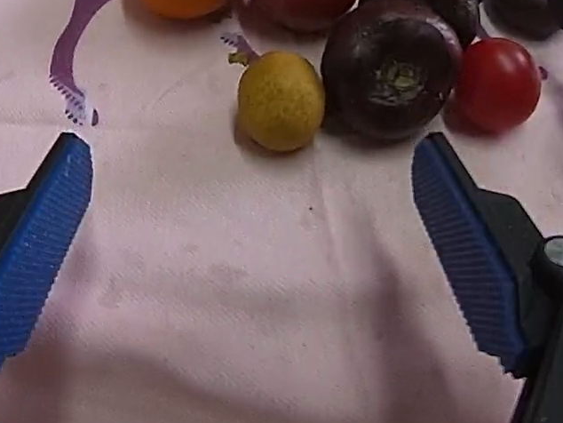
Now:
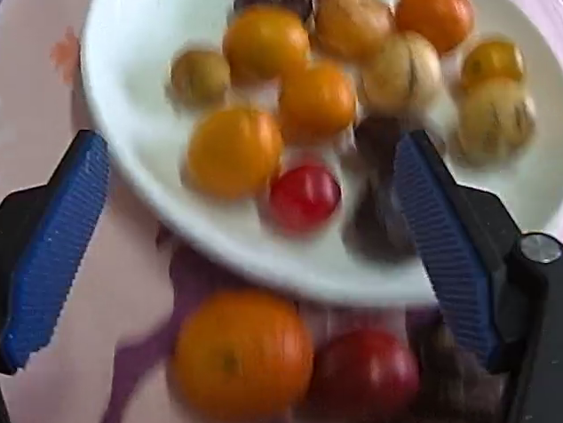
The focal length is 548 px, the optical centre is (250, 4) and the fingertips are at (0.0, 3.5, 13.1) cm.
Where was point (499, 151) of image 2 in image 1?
out of view
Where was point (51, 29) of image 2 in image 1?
out of view
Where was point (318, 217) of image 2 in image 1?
out of view
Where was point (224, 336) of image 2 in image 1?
out of view
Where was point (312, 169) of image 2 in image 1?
out of view
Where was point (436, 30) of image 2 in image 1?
out of view
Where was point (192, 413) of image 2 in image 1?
[145, 31]
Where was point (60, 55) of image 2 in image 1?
out of view
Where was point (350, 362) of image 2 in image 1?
out of view
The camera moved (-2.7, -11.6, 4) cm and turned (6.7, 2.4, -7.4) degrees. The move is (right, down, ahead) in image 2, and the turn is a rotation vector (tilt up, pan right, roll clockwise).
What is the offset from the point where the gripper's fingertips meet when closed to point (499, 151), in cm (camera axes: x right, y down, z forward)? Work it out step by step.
Same point in image 1: out of view, so can't triangulate
Depth by eye ≈ 23.3 cm
Right of the camera ≈ 11.8 cm
Down from the camera ≈ 7.0 cm
Offset = (right, down, depth) - fingertips = (11.8, 7.0, 23.3) - (0.0, 3.5, 13.1) = (11.8, 3.5, 10.2) cm
Between the fingers? no
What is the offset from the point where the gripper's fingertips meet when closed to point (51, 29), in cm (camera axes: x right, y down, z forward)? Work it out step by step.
Same point in image 1: out of view, so can't triangulate
Depth by eye ≈ 27.9 cm
Right of the camera ≈ -10.6 cm
Down from the camera ≈ 1.4 cm
Offset = (right, down, depth) - fingertips = (-10.6, 1.4, 27.9) - (0.0, 3.5, 13.1) = (-10.6, -2.1, 14.8) cm
Between the fingers? no
